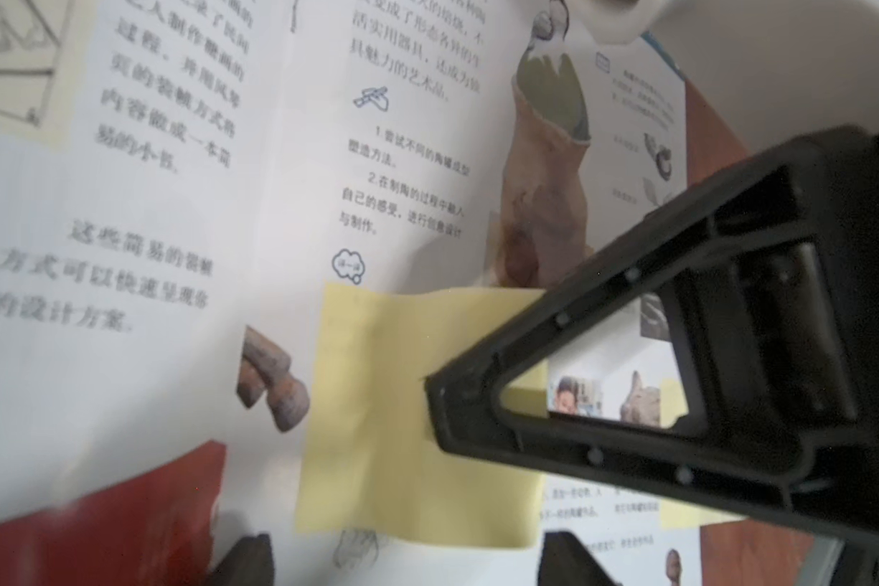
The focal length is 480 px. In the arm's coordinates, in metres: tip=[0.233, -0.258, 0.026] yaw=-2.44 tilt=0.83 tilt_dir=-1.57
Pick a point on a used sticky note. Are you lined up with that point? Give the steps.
Used sticky note: at (382, 429)
Where the gripper would land if lowered vertically: (379, 518)
Gap right in the image: about 0.001 m
Gap up in the image: about 0.018 m
Image right, in the arm's axes = (cos(yaw), sin(yaw)) = (cos(-2.44), sin(-2.44)) = (-0.764, -0.645)
Image up, in the arm's axes = (-sin(yaw), cos(yaw)) = (0.645, -0.764)
Move = gap right * image right + gap up * image up = 0.001 * (-0.764, -0.645) + 0.018 * (0.645, -0.764) = (0.011, -0.014) m
Target = tip + move = (0.233, -0.258) + (0.011, -0.014) = (0.244, -0.272) m
Length of the move = sqrt(0.011^2 + (-0.014)^2) = 0.018 m
Lined up (within 0.02 m)? 0.018 < 0.02, so yes
